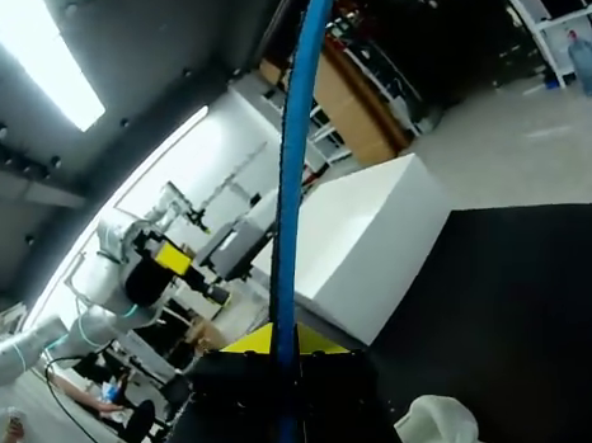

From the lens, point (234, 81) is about 4.71 m away.
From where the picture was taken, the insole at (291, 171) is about 0.08 m away.
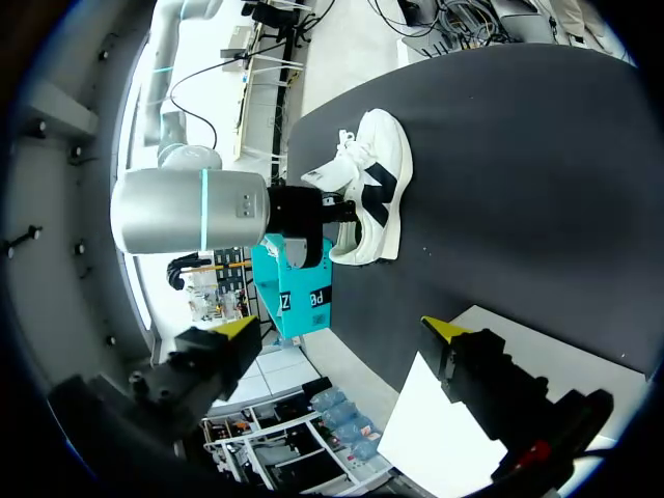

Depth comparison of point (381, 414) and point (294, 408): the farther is point (294, 408).
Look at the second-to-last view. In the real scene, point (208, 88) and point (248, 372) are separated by 5.46 m, point to point.
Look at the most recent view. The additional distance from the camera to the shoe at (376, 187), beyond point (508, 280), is 0.12 m.
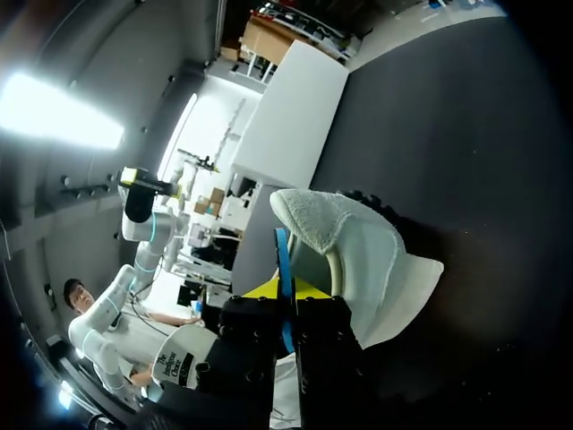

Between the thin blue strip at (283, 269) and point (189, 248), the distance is 4.76 m.
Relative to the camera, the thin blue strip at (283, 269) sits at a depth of 0.10 m.
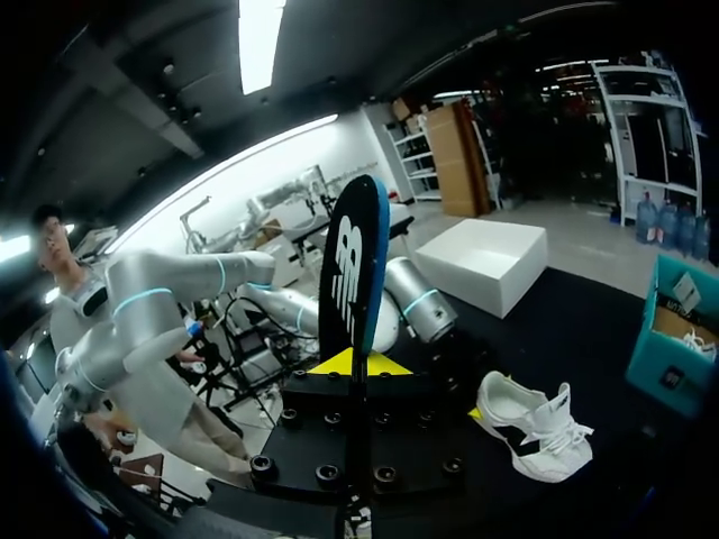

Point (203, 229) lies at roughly 3.88 m from the camera.
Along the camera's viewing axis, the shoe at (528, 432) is 0.23 m out.
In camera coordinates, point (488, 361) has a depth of 0.37 m.
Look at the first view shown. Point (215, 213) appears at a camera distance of 4.25 m.
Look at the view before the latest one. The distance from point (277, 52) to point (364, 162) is 3.46 m.
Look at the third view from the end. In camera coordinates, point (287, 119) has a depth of 2.81 m.
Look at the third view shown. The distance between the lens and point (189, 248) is 4.12 m.
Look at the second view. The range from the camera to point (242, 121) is 2.25 m.
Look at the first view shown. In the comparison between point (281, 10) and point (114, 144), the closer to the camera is point (281, 10).
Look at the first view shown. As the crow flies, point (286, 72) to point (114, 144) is 3.37 m.
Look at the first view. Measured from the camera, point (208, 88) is 4.56 m away.
